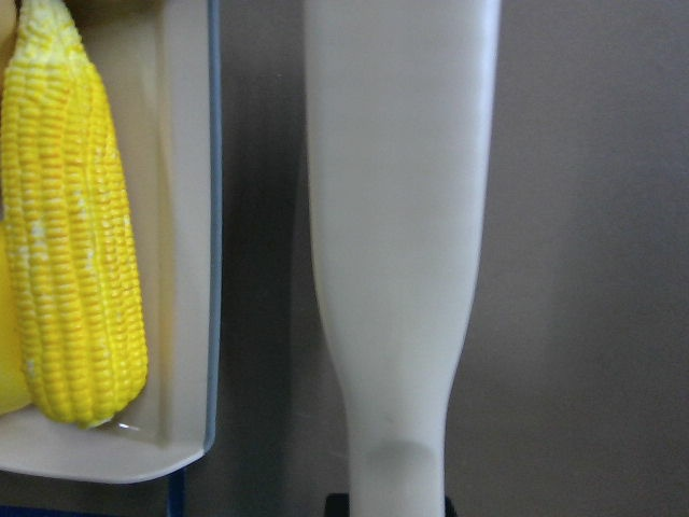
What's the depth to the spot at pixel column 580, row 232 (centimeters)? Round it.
About 27 cm.
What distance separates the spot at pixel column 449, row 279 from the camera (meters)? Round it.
About 0.14 m.
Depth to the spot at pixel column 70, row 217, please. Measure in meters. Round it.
About 0.22 m.
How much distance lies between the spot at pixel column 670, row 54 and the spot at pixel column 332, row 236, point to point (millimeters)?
About 223 mm.
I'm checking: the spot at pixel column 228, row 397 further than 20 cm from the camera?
Yes.
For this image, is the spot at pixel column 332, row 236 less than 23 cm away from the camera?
Yes.
